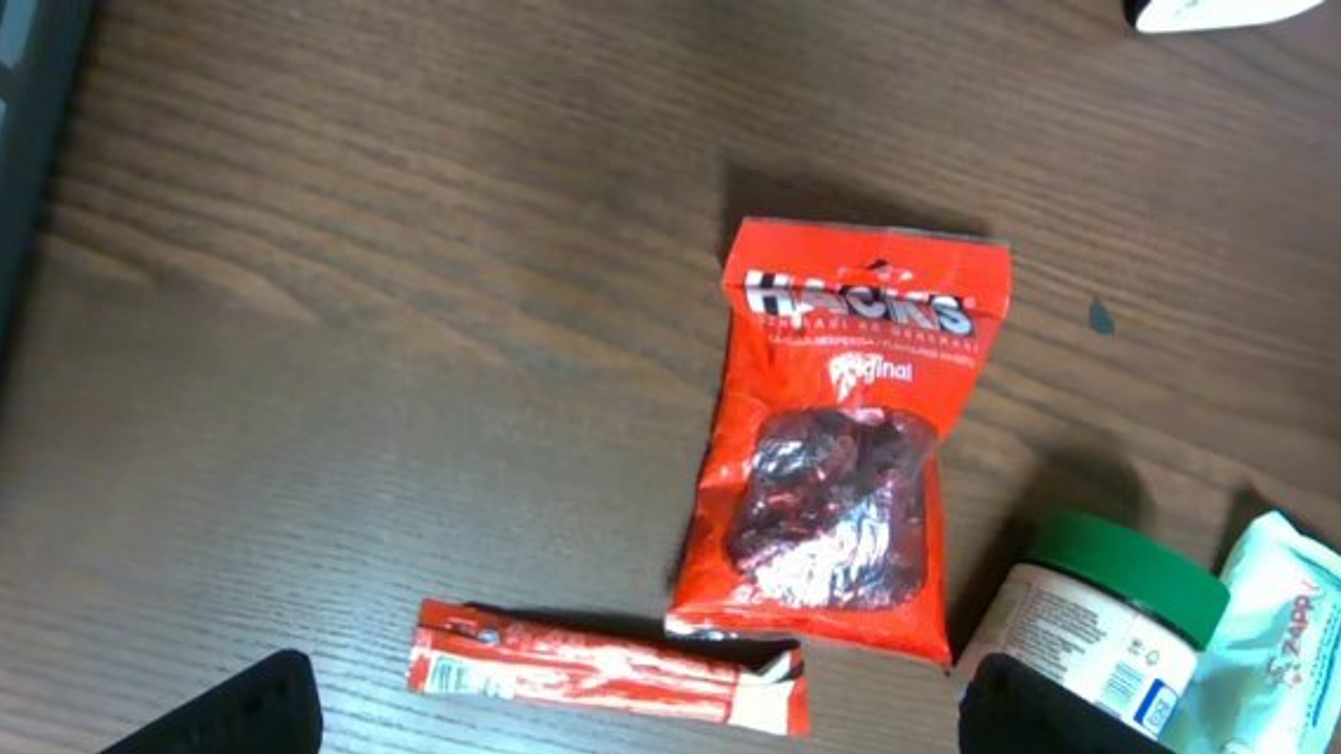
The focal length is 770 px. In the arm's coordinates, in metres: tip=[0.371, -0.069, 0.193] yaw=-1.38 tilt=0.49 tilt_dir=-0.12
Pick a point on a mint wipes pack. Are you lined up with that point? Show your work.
Mint wipes pack: pixel (1250, 729)
Spot straight below the gripper: (550, 516)
Gap right in the image ≈ 0.270 m
Gap up in the image ≈ -0.083 m
Image right, in the arm's axes = (cos(yaw), sin(yaw)) = (cos(-1.38), sin(-1.38)) = (0.190, -0.982)
Image up, in the arm's axes = (-sin(yaw), cos(yaw)) = (0.982, 0.190)
Move = gap right · image right + gap up · image up = 0.270 · (0.190, -0.982) + (-0.083) · (0.982, 0.190) = (-0.030, -0.281) m
Goal = tip + move = (0.371, -0.069) + (-0.030, -0.281) = (0.341, -0.350) m
Distance to move = √((-0.030)² + (-0.281)²) = 0.283 m
Lined up (within 0.02 m)? 0.283 ≥ 0.02, so no
